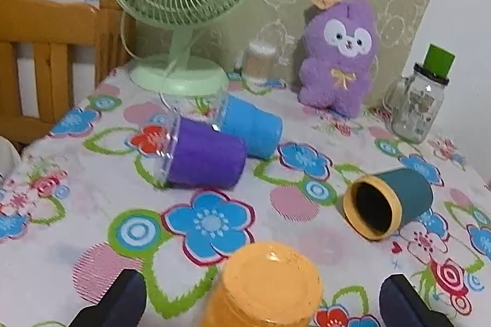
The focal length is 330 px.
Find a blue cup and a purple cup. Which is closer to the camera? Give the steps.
Blue cup: at (258, 127), depth ~ 35.9 cm
Purple cup: at (196, 156), depth ~ 28.6 cm
Compare the depths: 28.6 < 35.9
Closer: purple cup
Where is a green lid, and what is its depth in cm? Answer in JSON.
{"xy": [437, 62], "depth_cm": 48.7}
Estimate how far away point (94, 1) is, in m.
0.516
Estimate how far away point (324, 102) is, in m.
0.564
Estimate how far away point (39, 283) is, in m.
0.195
